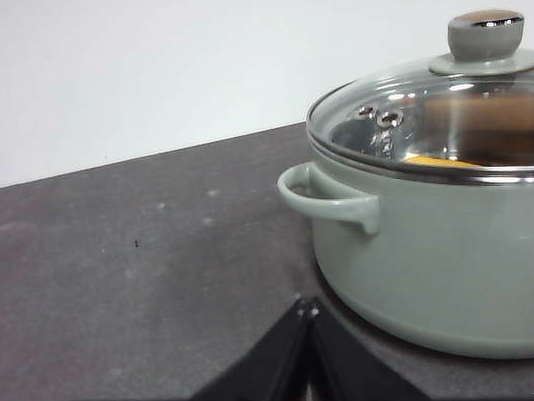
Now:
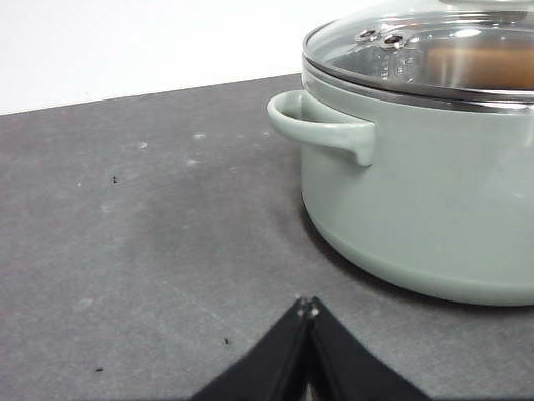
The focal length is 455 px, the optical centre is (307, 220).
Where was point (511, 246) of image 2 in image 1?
[518, 305]
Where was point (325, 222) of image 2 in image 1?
[338, 282]
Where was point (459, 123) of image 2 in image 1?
[456, 195]
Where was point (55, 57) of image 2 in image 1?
[75, 126]
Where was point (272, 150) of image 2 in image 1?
[284, 204]
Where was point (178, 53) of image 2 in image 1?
[189, 113]
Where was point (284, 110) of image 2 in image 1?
[293, 182]
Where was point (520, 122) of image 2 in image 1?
[515, 193]
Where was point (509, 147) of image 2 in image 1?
[505, 215]
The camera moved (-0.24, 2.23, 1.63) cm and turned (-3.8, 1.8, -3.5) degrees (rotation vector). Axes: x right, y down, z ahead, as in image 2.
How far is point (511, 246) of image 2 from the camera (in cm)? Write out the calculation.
Match in image 1: (518, 305)
Lens distortion: small
With the camera's turn undone = (518, 305) rotated by (3.8, -1.8, 3.5) degrees = (494, 285)
Disparity in y = 285 - 246 = 39 px
Pixels from centre = 285 - 220 = 65 px
Depth = (focal length * move down - pixels from centre * move ahead) / disparity = (455 * 2.23 - 65 * 1.63) / 39 = (1014.65 - 105.95) / 39 = 908.7 / 39 = 23.3 cm
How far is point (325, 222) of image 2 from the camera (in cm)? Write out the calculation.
Match in image 1: (338, 282)
Lens distortion: small
With the camera's turn undone = (338, 282) rotated by (3.8, -1.8, 3.5) degrees = (321, 253)
Disparity in y = 253 - 222 = 31 px
Pixels from centre = 253 - 220 = 33 px
Depth = (focal length * move down - pixels from centre * move ahead) / disparity = (455 * 2.23 - 33 * 1.63) / 31 = (1014.65 - 53.79) / 31 = 960.86 / 31 = 31.0 cm
